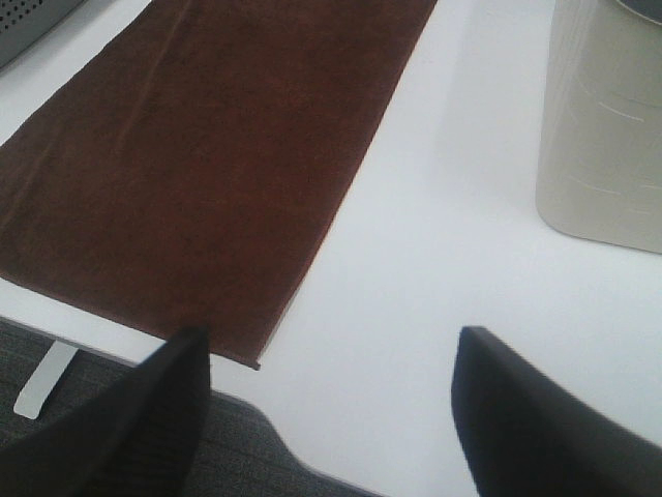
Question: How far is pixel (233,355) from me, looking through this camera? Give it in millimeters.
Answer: about 362 millimeters

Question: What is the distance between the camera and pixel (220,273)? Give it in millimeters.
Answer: about 400 millimeters

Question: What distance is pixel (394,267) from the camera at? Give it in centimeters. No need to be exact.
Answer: about 40 centimeters

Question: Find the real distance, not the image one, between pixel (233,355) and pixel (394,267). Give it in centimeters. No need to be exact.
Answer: about 14 centimeters

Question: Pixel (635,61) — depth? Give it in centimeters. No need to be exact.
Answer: about 27 centimeters

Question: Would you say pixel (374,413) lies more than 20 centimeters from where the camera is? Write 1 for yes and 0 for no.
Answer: 1

